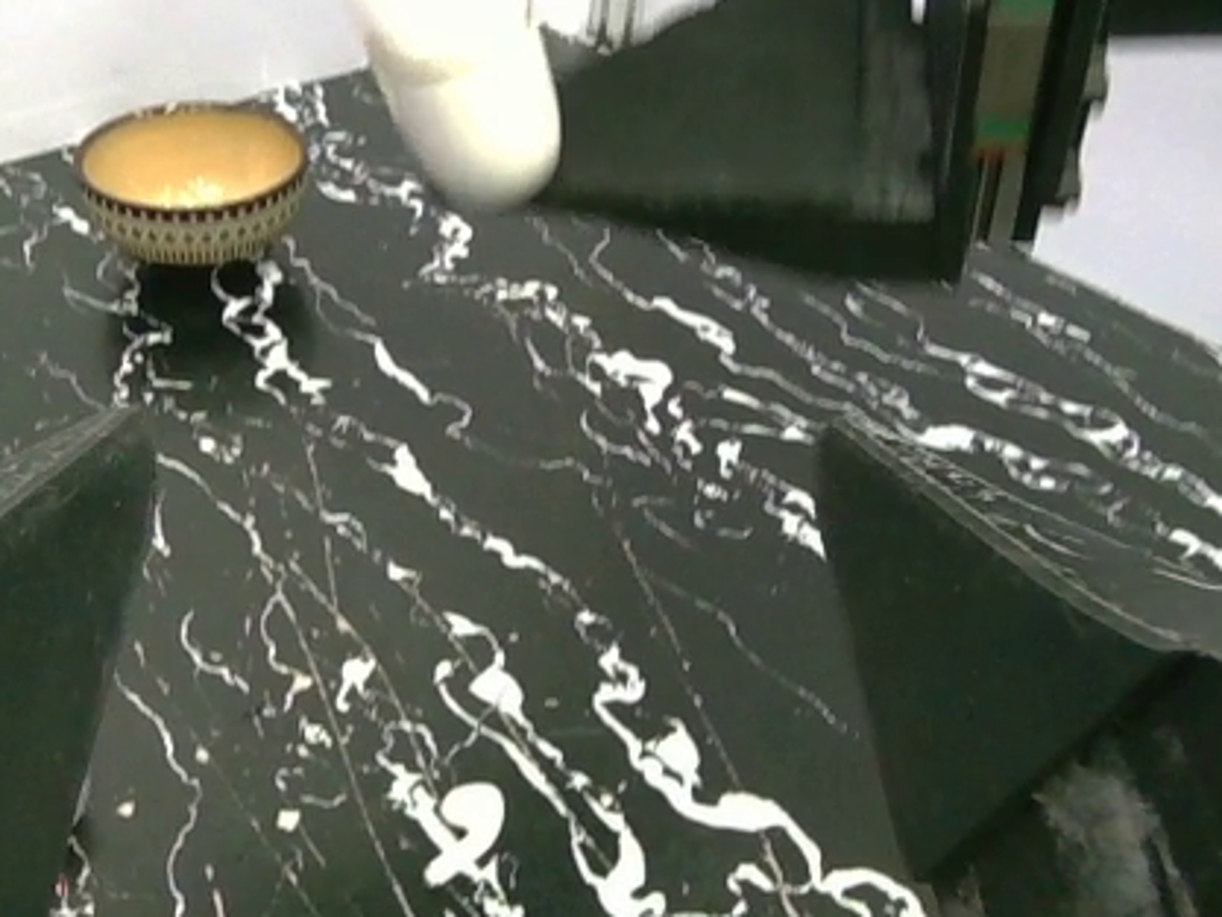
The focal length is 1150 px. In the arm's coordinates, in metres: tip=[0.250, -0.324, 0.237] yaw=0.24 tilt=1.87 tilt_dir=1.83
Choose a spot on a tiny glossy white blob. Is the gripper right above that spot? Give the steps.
Tiny glossy white blob: at (467, 818)
Where the gripper would land: below the picture
Offset right in the picture ≈ 0.008 m
Offset up in the picture ≈ 0.091 m
Picture right, in the arm's axes = (cos(yaw), sin(yaw)) = (cos(0.24), sin(0.24)) = (0.971, 0.238)
Picture up, in the arm's axes = (-sin(yaw), cos(yaw)) = (-0.238, 0.971)
Move = offset right × picture right + offset up × picture up = 0.008 × (0.971, 0.238) + 0.091 × (-0.238, 0.971) = (-0.014, 0.090) m
New position = tip + move = (0.250, -0.324) + (-0.014, 0.090) = (0.236, -0.234) m
Length of the move = √((-0.014)² + 0.090²) = 0.091 m
Lined up (within 0.02 m)? 0.091 ≥ 0.02, so no
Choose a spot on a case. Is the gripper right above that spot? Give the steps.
Case: at (449, 54)
Where the gripper would land: below the picture
Offset right in the picture ≈ -0.008 m
Offset up in the picture ≈ 0.028 m
Picture right, in the arm's axes = (cos(yaw), sin(yaw)) = (cos(0.24), sin(0.24)) = (0.971, 0.238)
Picture up, in the arm's axes = (-sin(yaw), cos(yaw)) = (-0.238, 0.971)
Move = offset right × picture right + offset up × picture up = -0.008 × (0.971, 0.238) + 0.028 × (-0.238, 0.971) = (-0.014, 0.025) m
New position = tip + move = (0.250, -0.324) + (-0.014, 0.025) = (0.236, -0.299) m
Length of the move = √((-0.014)² + 0.025²) = 0.029 m
Lined up (within 0.02 m)? 0.029 ≥ 0.02, so no
